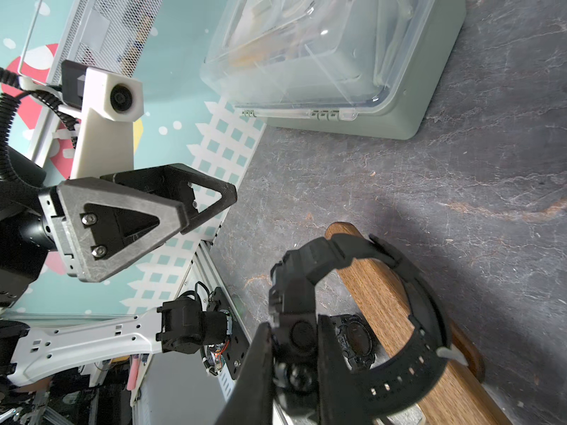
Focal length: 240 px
Is the camera more than 10 centimetres away from the spot at pixel (566, 262)?
Answer: Yep.
Depth estimate for the spot at pixel (511, 244), please. Use centimeters.
Answer: 24.0 centimetres.
Which lies at a shorter distance from the camera: the spot at pixel (372, 220) or the spot at pixel (180, 367)?
Answer: The spot at pixel (372, 220).
Does the spot at pixel (498, 84) appear closer to the camera than the spot at pixel (247, 24) in this picture?
Answer: Yep.
camera to the spot at pixel (393, 179) distance pls
Use centimeters.
Answer: 35.2 centimetres.
How far is it from the spot at pixel (180, 367) over to the spot at pixel (511, 244)? Use centimeters.
Answer: 76.4 centimetres.
